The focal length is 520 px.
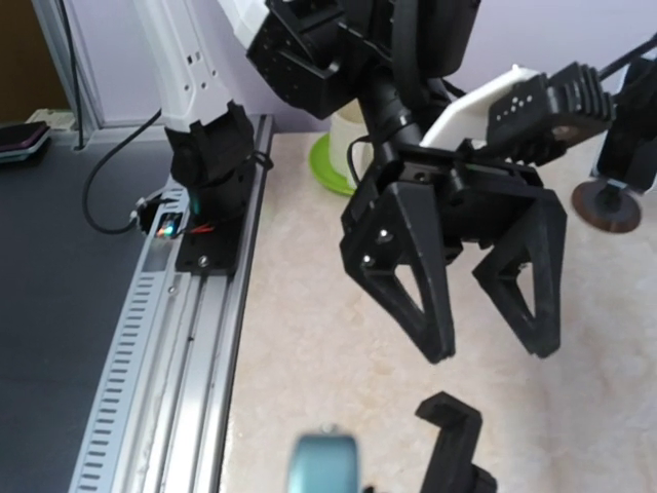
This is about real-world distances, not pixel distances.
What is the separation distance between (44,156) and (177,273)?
357mm

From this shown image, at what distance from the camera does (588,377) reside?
46.8cm

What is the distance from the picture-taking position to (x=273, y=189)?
2.206ft

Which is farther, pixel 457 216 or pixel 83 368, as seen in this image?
pixel 83 368

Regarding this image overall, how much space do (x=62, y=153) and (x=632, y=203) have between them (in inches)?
32.17

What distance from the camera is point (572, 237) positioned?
0.593m

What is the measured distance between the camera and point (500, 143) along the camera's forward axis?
0.217m

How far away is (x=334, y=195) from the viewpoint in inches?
25.93

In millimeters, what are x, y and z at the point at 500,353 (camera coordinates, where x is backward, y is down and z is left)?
(-493, 105, -173)

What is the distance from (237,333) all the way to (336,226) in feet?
0.588

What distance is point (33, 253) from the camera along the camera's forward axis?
0.608m

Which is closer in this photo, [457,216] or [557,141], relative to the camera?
[557,141]

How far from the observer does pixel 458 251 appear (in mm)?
288

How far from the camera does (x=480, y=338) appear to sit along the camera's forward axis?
1.662 feet

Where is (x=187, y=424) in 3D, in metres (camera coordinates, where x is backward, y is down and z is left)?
(-0.456, 0.162, 0.125)

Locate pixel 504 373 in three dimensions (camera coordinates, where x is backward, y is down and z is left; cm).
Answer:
(-47.8, 12.1, -17.3)

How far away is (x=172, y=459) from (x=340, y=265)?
0.269 meters

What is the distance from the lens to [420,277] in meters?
0.226

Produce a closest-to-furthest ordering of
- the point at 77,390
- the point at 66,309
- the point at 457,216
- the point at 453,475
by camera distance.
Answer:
1. the point at 453,475
2. the point at 457,216
3. the point at 77,390
4. the point at 66,309

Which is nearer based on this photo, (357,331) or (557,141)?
(557,141)

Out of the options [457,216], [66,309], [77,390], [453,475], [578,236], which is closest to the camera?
[453,475]

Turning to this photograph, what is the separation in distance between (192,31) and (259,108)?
1.085 feet

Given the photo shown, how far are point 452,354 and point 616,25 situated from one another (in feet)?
2.190
